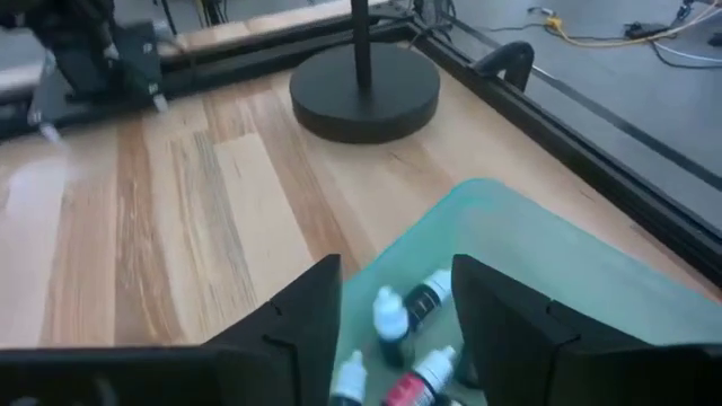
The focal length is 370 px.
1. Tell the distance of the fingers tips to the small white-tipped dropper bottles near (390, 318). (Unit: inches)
3.2 in.
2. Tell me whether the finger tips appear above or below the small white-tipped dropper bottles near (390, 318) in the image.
Above.
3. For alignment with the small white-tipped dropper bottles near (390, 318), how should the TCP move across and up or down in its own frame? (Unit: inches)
Right by 0.1 in; down by 2.4 in.
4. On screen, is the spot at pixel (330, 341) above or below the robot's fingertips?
Below.
